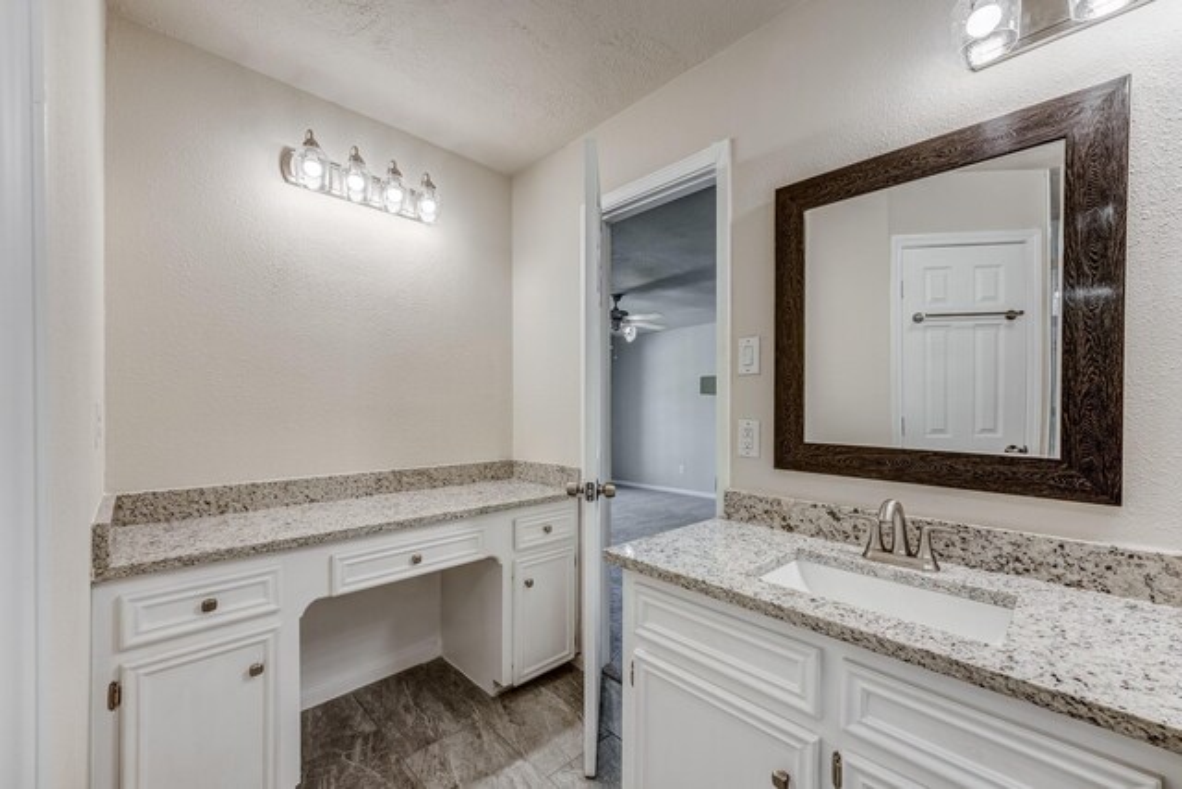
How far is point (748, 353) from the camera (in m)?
1.645
